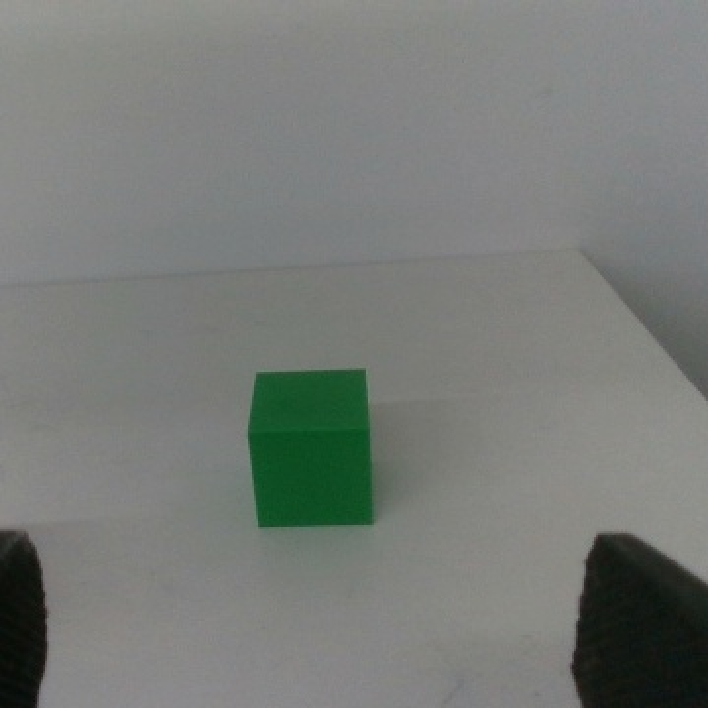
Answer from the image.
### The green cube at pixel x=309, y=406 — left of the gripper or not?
no

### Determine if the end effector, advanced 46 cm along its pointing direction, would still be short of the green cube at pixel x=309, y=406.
no

